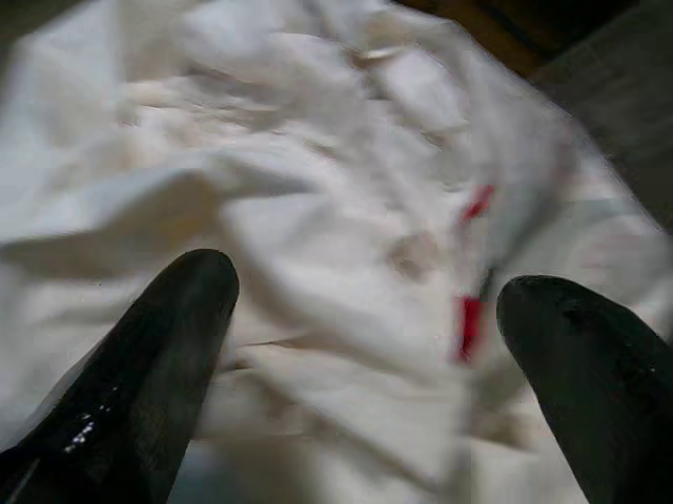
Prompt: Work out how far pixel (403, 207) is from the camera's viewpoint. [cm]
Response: About 26.9 cm.

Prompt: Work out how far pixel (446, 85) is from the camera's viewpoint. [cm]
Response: About 29.0 cm.

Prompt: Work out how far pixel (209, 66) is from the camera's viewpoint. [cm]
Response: About 22.0 cm.

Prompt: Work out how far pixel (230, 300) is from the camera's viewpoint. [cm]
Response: About 10.3 cm.

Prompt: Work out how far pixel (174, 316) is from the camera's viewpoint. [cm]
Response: About 7.2 cm.

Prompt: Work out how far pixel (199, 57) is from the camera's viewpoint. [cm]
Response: About 21.7 cm.

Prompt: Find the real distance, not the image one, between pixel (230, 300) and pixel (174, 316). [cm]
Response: About 3.1 cm.

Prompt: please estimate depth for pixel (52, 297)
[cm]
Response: About 12.4 cm.

